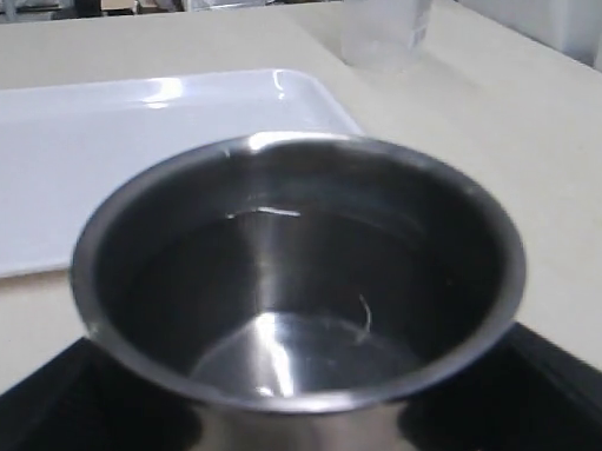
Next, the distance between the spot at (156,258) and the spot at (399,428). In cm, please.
6.8 cm.
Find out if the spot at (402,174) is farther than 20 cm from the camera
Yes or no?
No.
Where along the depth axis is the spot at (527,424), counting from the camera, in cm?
9.7 cm.
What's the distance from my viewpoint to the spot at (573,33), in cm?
54.3 cm.
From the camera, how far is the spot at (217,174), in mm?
131 mm.
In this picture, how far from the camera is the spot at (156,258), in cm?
12.6 cm.
